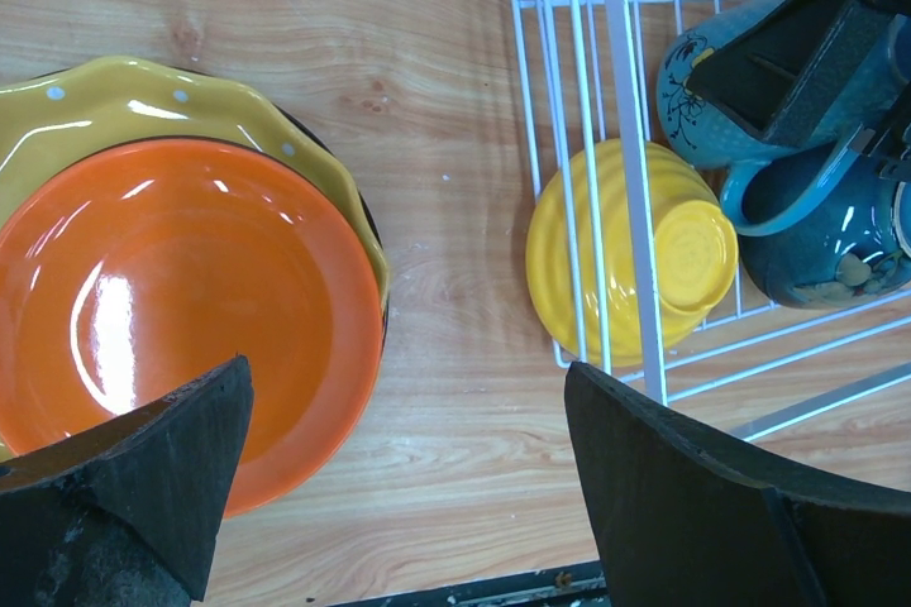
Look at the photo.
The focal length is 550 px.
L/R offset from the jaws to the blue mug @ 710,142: right by 6 inches
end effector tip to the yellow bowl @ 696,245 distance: 7 inches
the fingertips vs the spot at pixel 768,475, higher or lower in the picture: higher
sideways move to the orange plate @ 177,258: left by 4 inches
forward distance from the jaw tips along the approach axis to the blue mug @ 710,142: 7 inches
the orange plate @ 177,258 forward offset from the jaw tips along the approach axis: 3 inches
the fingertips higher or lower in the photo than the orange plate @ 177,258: lower
